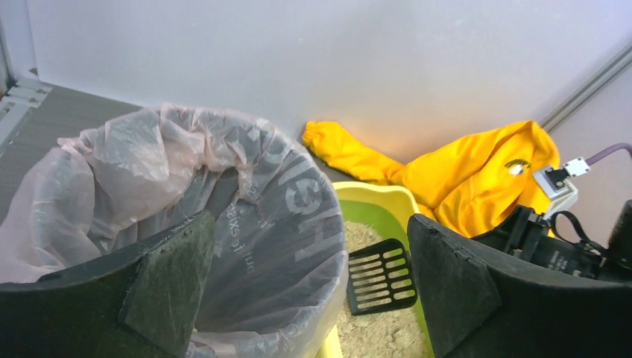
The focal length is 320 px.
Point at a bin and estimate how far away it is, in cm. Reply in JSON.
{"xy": [246, 201], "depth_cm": 33.2}
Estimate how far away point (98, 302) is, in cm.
7.0
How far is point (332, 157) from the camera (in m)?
0.749
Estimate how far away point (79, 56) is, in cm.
57.6
